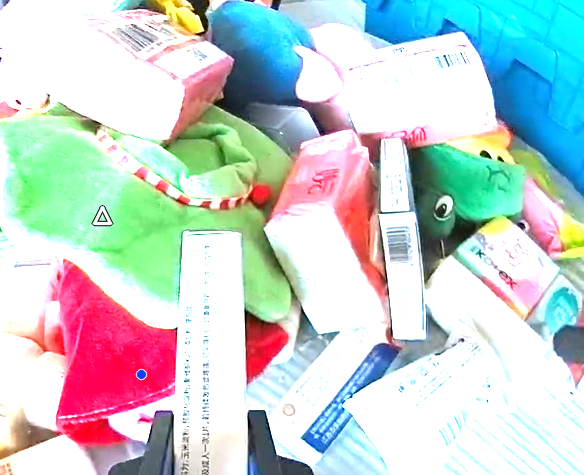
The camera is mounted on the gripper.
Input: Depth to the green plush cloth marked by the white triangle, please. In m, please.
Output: Roughly 0.200 m.
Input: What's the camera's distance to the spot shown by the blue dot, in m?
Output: Maybe 0.187 m.
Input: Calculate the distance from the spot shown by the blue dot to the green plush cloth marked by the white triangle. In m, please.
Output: That's roughly 0.076 m.
